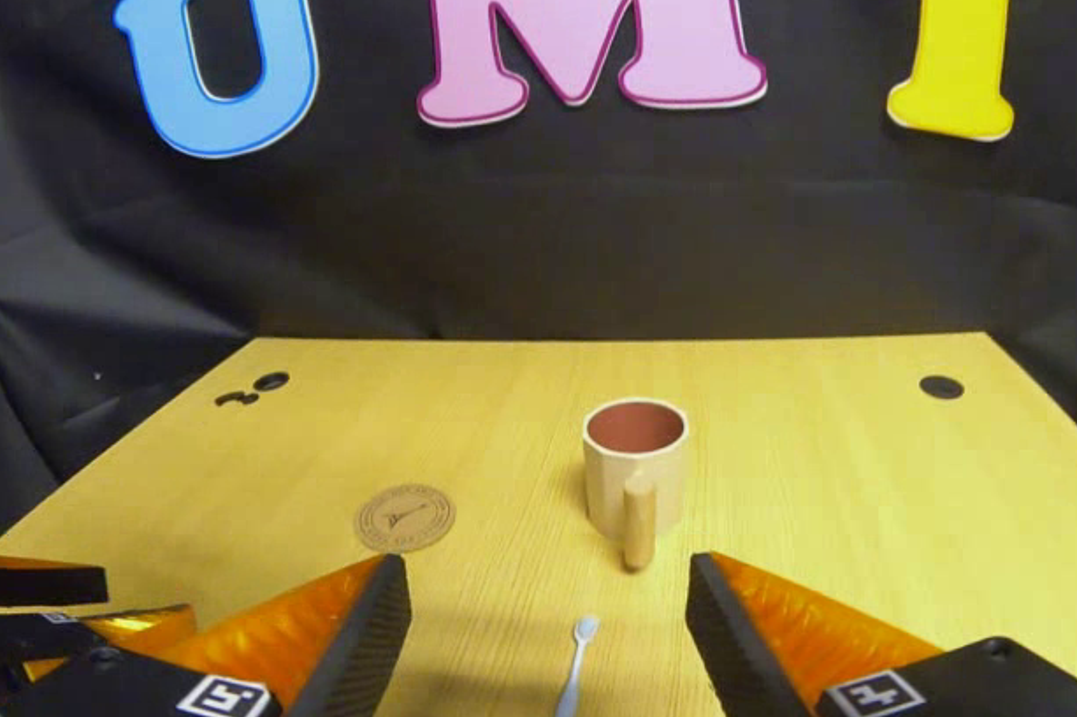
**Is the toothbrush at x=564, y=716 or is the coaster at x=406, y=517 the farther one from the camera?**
Probably the coaster.

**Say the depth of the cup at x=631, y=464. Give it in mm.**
Somewhere near 356 mm.

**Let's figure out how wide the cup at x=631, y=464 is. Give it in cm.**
6.6 cm wide.

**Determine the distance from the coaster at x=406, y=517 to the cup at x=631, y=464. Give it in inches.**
That's roughly 8.3 in.

